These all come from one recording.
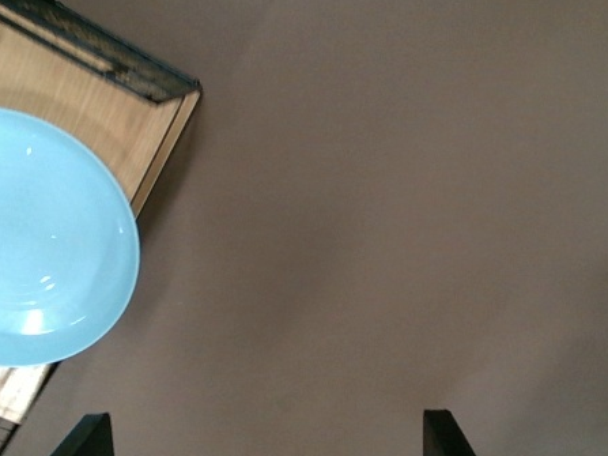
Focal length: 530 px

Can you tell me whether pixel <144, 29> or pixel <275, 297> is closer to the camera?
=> pixel <144, 29>
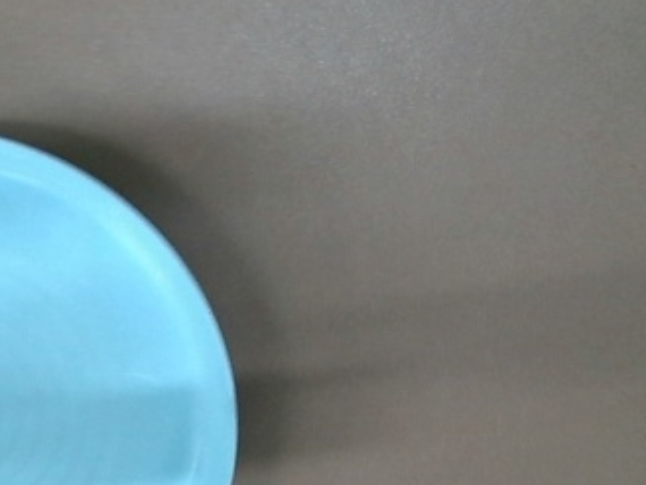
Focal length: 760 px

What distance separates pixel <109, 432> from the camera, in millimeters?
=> 250
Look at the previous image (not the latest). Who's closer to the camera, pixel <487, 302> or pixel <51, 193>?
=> pixel <51, 193>
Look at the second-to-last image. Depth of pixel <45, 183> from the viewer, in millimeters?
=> 352
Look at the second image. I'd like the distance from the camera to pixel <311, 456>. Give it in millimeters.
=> 265
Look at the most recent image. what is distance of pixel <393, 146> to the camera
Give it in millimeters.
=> 251
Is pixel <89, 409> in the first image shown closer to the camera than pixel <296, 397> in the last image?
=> No.
